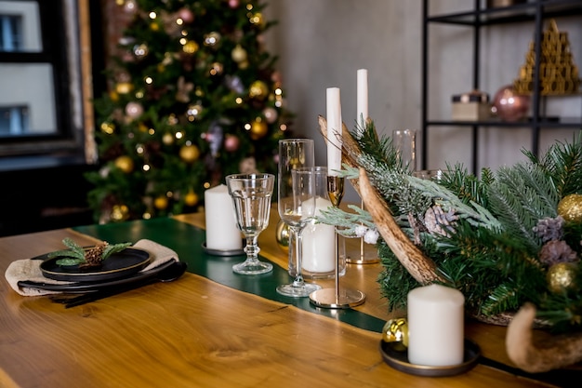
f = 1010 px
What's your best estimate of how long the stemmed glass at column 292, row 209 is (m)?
0.23 m.
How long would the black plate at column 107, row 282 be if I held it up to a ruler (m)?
0.25 m.
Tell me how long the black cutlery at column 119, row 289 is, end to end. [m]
0.22 m.
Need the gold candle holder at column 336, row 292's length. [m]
0.19 m.
